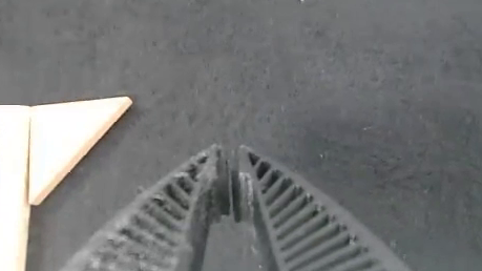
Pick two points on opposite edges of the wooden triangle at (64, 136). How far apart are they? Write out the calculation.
Actual size ~ 2.6 cm
Edges: (32, 106), (84, 155)
Apparent size = sqrt((84 - 32)**2 + (155 - 106)**2) = 71 px
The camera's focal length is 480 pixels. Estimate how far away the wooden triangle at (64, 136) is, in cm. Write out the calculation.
Distance = focal length * actual size / apparent size = 480 * 2.6 / 71 = 17.6 cm
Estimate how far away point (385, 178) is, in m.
0.18
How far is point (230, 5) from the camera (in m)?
0.20
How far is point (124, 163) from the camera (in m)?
0.18
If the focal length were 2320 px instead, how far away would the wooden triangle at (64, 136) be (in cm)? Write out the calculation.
Distance = focal length * actual size / apparent size = 2320 * 2.6 / 71 = 85.0 cm
